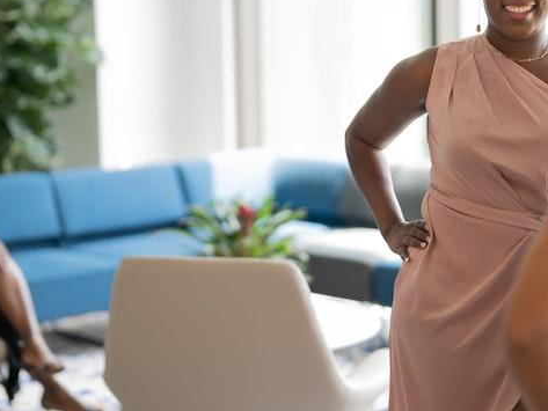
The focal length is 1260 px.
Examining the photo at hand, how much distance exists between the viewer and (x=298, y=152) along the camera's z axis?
7.43m

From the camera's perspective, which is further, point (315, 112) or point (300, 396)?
point (315, 112)

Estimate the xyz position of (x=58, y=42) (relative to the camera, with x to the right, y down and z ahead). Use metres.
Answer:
(-1.24, -0.94, 7.21)

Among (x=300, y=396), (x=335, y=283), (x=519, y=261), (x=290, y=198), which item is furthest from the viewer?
(x=290, y=198)

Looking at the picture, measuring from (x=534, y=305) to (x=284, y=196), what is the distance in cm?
566

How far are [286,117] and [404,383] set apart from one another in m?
5.55

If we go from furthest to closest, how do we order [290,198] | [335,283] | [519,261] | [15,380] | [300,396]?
[290,198], [335,283], [15,380], [300,396], [519,261]

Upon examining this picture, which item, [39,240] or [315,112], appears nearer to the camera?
[39,240]

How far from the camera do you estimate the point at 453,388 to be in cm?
250

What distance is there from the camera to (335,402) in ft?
10.7

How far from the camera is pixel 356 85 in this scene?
298 inches

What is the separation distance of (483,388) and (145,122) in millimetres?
5626

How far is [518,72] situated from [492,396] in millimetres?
636

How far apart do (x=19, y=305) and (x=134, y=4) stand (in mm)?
3341

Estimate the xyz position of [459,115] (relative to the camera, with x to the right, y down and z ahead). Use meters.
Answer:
(0.36, -0.18, 2.47)

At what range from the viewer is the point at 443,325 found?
2.49 metres

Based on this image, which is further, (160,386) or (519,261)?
(160,386)

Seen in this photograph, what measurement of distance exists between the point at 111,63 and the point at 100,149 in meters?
0.54

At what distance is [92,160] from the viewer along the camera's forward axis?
7.83 meters

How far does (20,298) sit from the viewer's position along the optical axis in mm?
4857

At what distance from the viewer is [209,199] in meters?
7.04

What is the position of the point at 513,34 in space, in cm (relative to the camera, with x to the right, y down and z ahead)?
(47, -34, 248)

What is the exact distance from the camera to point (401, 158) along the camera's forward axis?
7.15m
